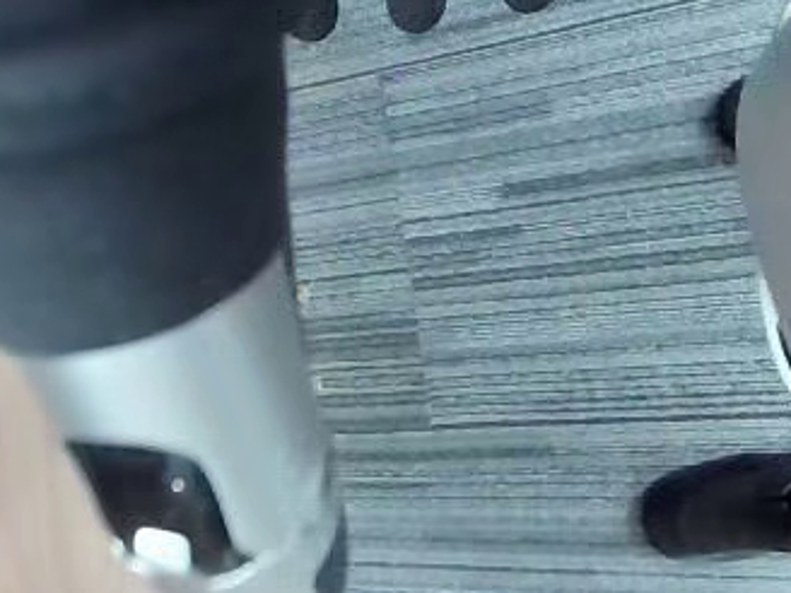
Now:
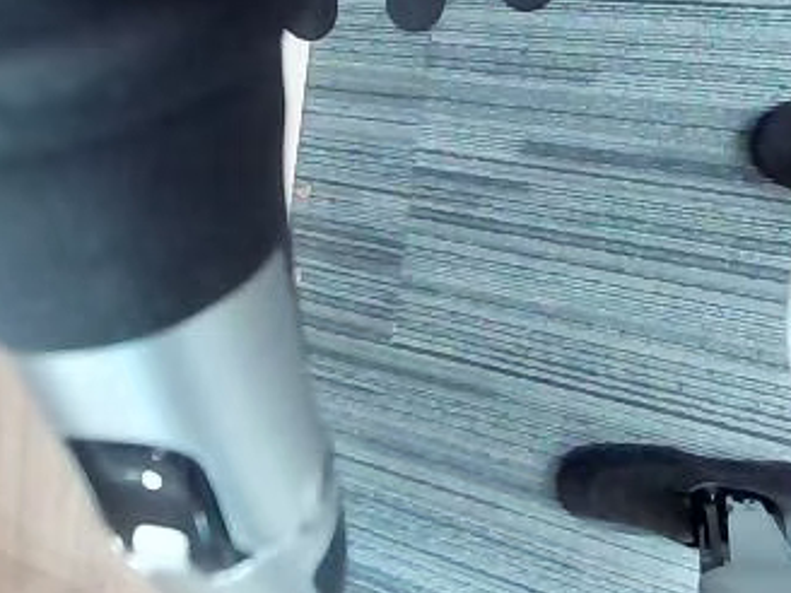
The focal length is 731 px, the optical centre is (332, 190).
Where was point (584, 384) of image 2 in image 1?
[639, 412]
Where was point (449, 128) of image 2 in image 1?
[428, 194]
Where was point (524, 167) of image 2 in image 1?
[510, 210]
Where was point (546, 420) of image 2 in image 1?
[612, 462]
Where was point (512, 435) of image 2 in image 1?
[582, 488]
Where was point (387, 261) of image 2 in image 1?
[403, 343]
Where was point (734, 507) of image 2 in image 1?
out of view
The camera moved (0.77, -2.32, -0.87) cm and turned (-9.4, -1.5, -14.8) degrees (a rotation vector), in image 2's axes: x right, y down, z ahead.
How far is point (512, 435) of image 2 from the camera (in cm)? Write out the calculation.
Same point in image 1: (582, 488)
Lens distortion: small
With the camera's turn undone = (582, 488) rotated by (9.4, 1.5, 14.8) degrees = (523, 411)
Disparity in y = 411 - 435 = -24 px
Pixels from centre = 411 - 190 = 221 px
Depth = (focal length * move down - pixels from centre * move ahead) / disparity = (731 * (-2.32) - 221 * (-0.87)) / (-24) = (-1695.92 - (-192.27)) / (-24) = -1503.65 / (-24) = 62.7 cm
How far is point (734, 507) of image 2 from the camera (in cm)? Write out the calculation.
Same point in image 1: out of view, so can't triangulate
Estimated depth ~ 52.6 cm
